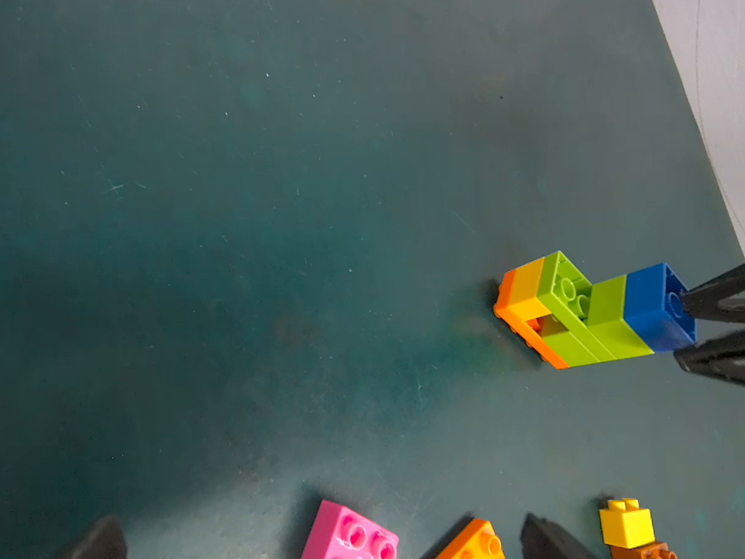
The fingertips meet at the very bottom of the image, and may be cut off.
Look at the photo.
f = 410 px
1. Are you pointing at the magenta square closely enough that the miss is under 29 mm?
no
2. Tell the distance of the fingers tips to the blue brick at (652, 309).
203 mm
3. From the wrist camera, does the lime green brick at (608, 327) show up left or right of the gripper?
right
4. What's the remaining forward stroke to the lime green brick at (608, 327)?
132 mm
